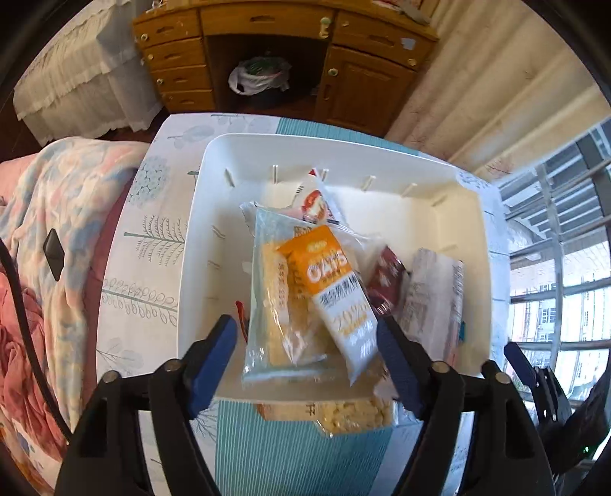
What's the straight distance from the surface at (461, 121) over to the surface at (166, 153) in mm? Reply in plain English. That's roughly 566 millimeters.
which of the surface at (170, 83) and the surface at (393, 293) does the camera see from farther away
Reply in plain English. The surface at (170, 83), I'd say.
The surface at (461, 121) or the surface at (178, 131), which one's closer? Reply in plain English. The surface at (178, 131).
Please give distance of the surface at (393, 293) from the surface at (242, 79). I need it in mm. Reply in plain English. Approximately 1197 millimeters.
